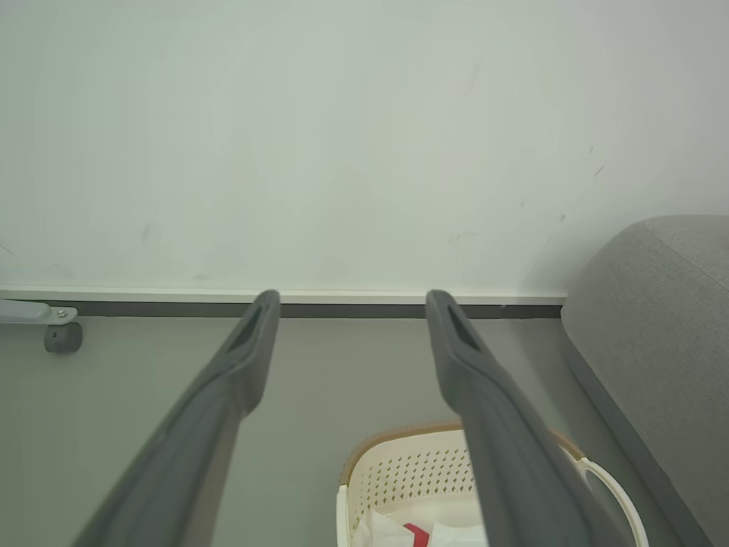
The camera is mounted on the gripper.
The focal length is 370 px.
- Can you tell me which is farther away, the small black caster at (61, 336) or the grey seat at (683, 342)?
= small black caster
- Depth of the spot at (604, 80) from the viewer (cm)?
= 57.1
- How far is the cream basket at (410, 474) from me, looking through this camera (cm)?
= 46.2
